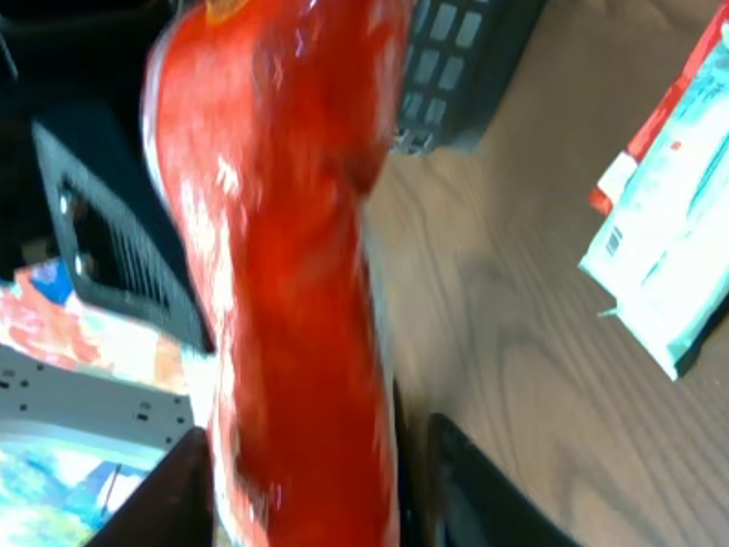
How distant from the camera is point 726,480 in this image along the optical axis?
24.6cm

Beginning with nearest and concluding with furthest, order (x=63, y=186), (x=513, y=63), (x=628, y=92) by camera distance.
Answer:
(x=63, y=186), (x=628, y=92), (x=513, y=63)

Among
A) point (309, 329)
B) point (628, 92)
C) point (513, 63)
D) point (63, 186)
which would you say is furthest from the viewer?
point (513, 63)

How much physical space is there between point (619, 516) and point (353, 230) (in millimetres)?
267

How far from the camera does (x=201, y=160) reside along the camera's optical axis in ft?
0.28

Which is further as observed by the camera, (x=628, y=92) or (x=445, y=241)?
(x=445, y=241)

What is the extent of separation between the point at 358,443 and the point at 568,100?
378mm

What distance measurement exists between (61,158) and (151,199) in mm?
28

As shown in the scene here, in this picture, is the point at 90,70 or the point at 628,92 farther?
the point at 628,92

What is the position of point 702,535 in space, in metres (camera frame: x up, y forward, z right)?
(-0.103, 0.251, 0.132)

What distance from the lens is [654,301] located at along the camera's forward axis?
274mm

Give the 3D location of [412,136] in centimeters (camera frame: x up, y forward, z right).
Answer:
(11.8, 51.4, 4.0)

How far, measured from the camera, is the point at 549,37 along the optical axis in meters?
0.46

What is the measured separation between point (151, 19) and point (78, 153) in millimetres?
49

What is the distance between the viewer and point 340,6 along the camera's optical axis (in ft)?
0.25

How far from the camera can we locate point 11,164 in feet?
0.51

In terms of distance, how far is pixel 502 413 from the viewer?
1.347ft

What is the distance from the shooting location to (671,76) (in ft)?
1.05

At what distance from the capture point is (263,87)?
7.7 cm

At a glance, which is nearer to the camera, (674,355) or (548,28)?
(674,355)

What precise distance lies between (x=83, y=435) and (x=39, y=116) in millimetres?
356

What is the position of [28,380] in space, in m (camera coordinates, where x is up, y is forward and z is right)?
(-0.083, 0.437, -0.259)

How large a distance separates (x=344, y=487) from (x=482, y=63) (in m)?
0.46
